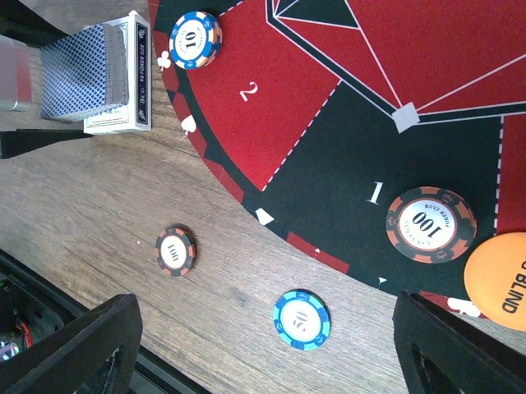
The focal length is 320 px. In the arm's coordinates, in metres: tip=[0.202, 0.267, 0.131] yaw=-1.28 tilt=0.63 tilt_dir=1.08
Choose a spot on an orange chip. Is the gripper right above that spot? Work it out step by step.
Orange chip: pixel (496, 267)
Going straight down, the gripper lands at: (352, 251)
Gap right in the picture ≈ 0.073 m
Gap up in the picture ≈ -0.001 m
Picture right, in the arm's axes = (cos(yaw), sin(yaw)) = (cos(-1.28), sin(-1.28)) = (0.287, -0.958)
Picture up, in the arm's axes = (-sin(yaw), cos(yaw)) = (0.958, 0.287)
Move = gap right × picture right + gap up × picture up = 0.073 × (0.287, -0.958) + (-0.001) × (0.958, 0.287) = (0.020, -0.070) m
Goal = tip + move = (0.202, 0.267) + (0.020, -0.070) = (0.222, 0.197) m
Length of the move = √(0.020² + (-0.070)²) = 0.073 m
Lined up (within 0.02 m)? 0.073 ≥ 0.02, so no
